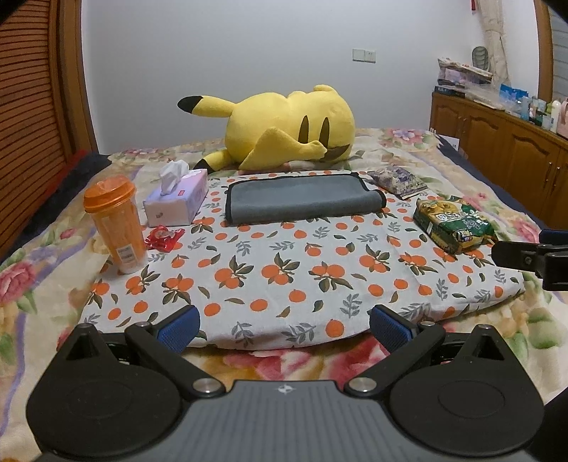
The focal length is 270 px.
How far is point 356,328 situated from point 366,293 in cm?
5.6

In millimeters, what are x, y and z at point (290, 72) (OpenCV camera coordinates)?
(30, -1152, 1492)

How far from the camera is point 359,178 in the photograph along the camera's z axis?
0.608m

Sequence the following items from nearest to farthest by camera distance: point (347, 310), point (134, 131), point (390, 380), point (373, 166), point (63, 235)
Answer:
1. point (390, 380)
2. point (347, 310)
3. point (63, 235)
4. point (373, 166)
5. point (134, 131)

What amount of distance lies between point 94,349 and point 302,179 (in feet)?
1.907

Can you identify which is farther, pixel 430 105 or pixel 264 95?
pixel 430 105

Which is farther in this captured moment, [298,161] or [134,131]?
[134,131]

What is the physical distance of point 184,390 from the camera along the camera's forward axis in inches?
2.27

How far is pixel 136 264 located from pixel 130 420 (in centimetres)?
37.6

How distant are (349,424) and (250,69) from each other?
1.861 metres

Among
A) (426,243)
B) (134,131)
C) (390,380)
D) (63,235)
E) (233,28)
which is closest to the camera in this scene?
(390,380)

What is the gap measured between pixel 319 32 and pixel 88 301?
6.198ft

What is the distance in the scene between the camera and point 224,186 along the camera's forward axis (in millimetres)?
619

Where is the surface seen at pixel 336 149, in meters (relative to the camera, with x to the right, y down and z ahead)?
(0.146, -0.281, 0.729)

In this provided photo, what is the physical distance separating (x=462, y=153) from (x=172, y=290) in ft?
6.151

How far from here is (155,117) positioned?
5.038ft

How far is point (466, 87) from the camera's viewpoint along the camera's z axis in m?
1.252

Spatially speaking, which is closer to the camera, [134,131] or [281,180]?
[281,180]

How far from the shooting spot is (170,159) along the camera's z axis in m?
0.878

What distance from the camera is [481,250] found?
39.1cm

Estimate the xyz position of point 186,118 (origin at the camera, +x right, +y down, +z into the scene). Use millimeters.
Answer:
(-693, -878, 1583)

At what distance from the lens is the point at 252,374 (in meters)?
0.260

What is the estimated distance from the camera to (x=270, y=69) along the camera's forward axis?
1465 mm
